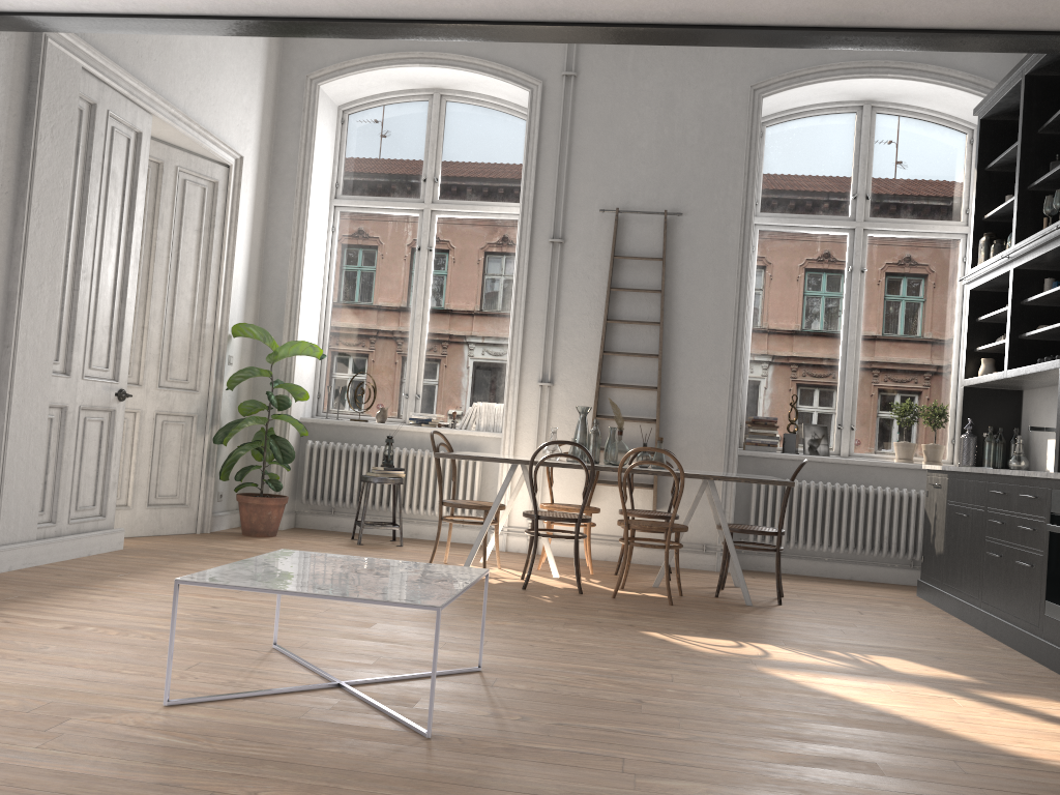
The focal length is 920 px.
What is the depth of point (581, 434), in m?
6.279
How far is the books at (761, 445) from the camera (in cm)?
745.4
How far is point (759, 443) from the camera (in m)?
7.444
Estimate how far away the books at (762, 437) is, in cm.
747.1
